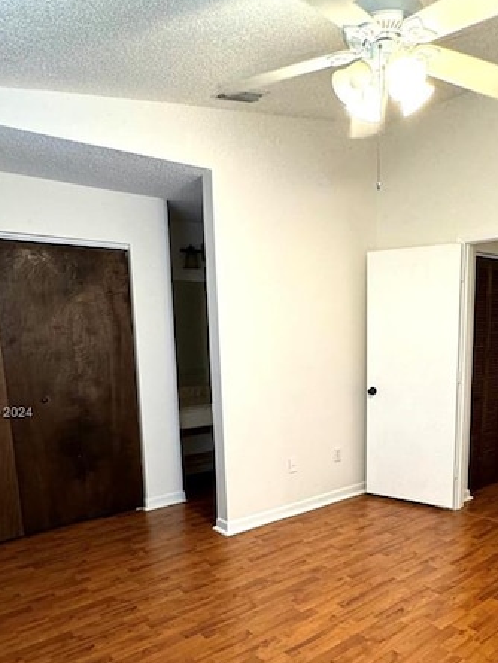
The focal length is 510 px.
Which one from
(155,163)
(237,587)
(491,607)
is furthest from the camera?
(155,163)

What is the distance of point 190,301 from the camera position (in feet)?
17.1

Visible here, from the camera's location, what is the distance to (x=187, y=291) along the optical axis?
5168mm

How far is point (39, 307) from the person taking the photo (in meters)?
3.75

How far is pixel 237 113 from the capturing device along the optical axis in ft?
11.5

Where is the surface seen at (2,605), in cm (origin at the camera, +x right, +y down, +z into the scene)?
(-126, 144, 265)

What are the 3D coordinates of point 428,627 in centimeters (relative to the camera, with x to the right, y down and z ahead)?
(82, 136, 209)

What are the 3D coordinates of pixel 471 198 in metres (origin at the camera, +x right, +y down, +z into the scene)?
(1.51, -0.86, 3.46)

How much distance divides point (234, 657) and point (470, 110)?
11.6ft

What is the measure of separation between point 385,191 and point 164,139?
1774mm

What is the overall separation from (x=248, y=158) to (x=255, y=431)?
1776mm

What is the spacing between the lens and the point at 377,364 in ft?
12.8

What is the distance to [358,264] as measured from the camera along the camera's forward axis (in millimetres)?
4087

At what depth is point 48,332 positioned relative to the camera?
377 centimetres

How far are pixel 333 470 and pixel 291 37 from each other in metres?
2.79

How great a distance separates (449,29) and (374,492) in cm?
316

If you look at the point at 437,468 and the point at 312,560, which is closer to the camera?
the point at 312,560

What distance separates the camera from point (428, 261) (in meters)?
3.63

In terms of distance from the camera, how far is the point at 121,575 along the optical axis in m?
2.89

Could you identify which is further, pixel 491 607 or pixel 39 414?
pixel 39 414

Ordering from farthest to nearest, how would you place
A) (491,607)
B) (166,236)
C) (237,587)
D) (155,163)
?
(166,236), (155,163), (237,587), (491,607)

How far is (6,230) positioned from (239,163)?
1.53 meters

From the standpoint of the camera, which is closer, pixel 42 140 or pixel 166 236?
pixel 42 140
